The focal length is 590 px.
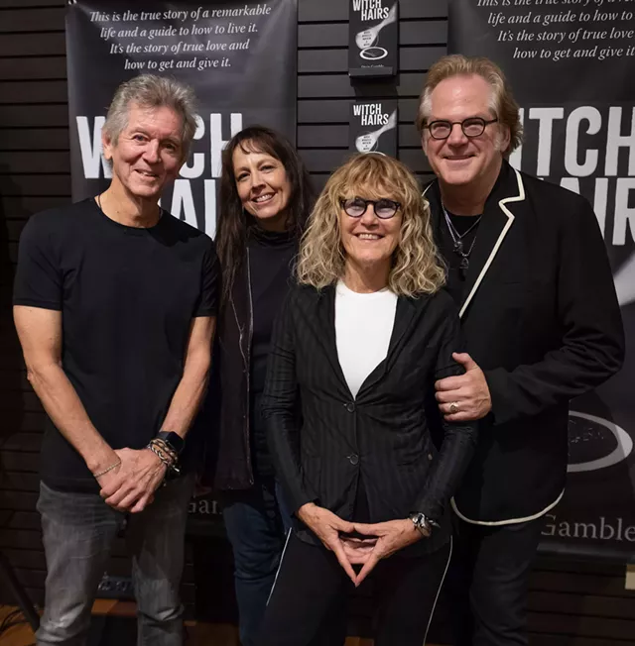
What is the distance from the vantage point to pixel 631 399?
2.29m

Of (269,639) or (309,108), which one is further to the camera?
(309,108)

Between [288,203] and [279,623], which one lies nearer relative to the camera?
[279,623]

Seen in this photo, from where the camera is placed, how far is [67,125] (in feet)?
8.36

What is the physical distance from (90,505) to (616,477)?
1954 millimetres

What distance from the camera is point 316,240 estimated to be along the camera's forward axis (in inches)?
59.7

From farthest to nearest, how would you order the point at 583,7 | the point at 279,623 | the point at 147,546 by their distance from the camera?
the point at 583,7 > the point at 147,546 > the point at 279,623

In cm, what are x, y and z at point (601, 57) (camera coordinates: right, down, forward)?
(104, -97, 216)

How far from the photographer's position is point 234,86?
2.35 meters

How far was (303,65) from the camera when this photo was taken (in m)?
2.37

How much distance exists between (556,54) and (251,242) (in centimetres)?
135

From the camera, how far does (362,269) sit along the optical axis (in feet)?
4.81

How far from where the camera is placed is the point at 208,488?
191cm

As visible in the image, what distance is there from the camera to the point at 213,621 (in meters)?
2.72

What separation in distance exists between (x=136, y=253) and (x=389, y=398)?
799mm

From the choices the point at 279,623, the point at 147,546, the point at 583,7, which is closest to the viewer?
the point at 279,623

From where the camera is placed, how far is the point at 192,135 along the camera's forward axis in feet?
5.72

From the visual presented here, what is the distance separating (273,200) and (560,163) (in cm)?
117

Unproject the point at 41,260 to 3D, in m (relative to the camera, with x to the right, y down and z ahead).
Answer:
(-0.73, -0.17, 1.56)

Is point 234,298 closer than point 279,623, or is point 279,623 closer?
point 279,623

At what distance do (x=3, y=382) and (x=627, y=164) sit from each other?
279 centimetres

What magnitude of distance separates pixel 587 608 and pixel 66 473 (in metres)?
2.20

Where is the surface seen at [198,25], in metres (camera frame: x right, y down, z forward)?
(-0.47, -1.18, 2.33)
